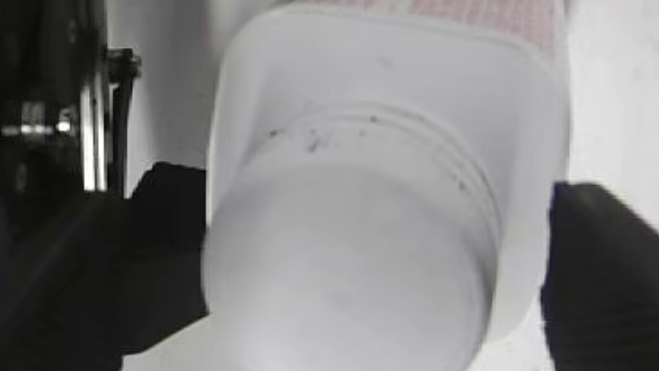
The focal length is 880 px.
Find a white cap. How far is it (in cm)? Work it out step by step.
Pixel: (351, 251)
Edge pixels: (207, 241), (493, 277)
Apparent size = sqrt((493 - 207)^2 + (277 - 241)^2) = 288 px
True size ≈ 3.4 cm
Distance = focal length * true size / apparent size = 880 * 3.4 / 288 = 10.4 cm
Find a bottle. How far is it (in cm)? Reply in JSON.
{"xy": [391, 126], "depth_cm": 10.7}
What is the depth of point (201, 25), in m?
0.229
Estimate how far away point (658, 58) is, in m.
0.214
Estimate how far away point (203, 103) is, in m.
0.235
